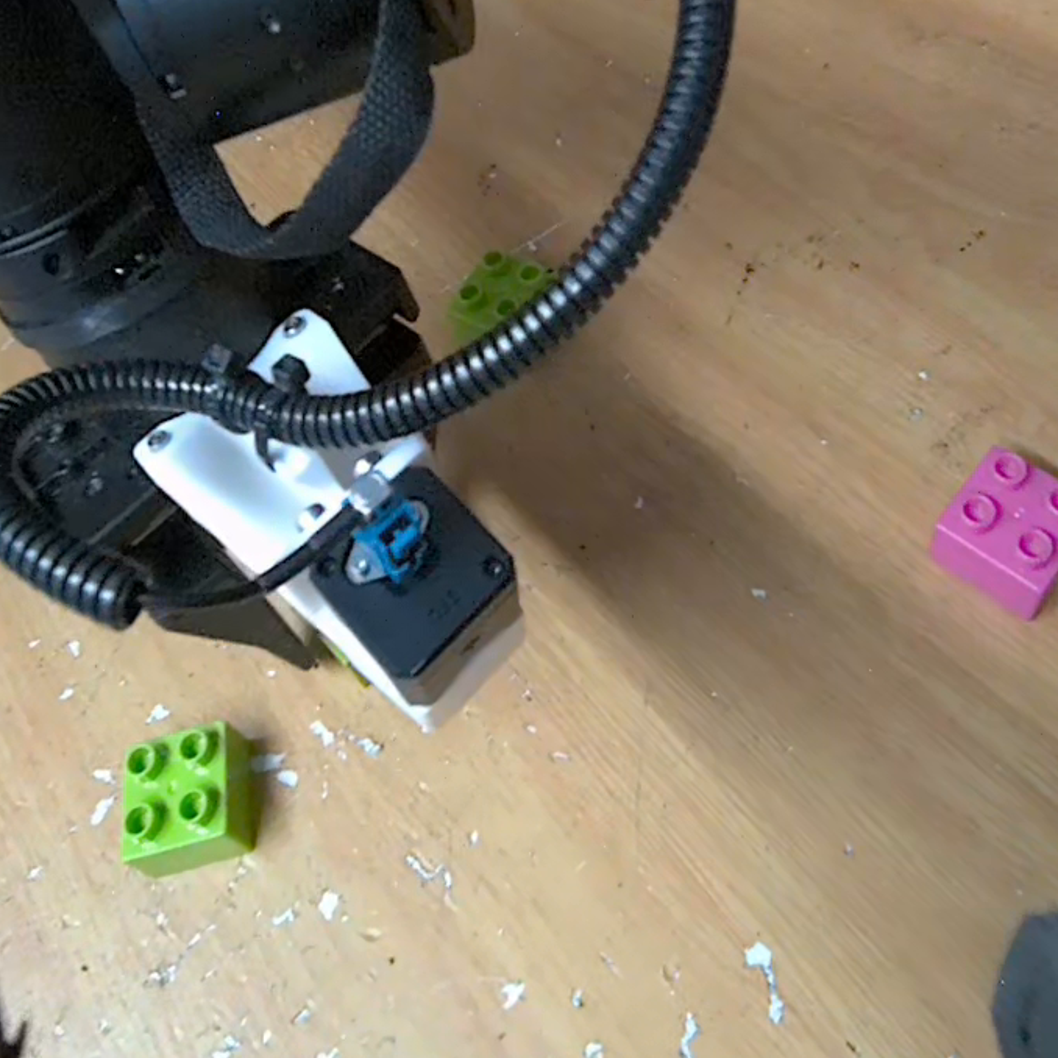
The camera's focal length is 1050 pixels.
Straight-line distance, the lime green lego brick near (191, 796) to the pink studded plastic brick near (1013, 529): 9.4 in.
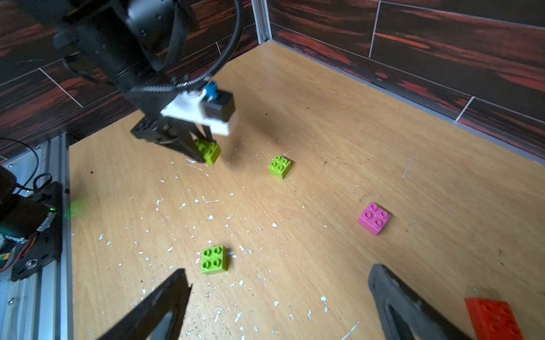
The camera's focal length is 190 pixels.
Straight-line distance, the lime green lego brick near (209, 148) to the pink studded plastic brick near (373, 218): 11.3 in.
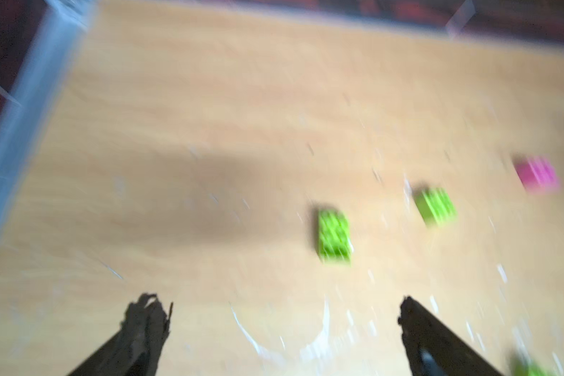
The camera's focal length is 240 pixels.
Straight-line distance, the pink brick near (533, 169) to the lime green studded plastic brick near (333, 224): 12.1 in.
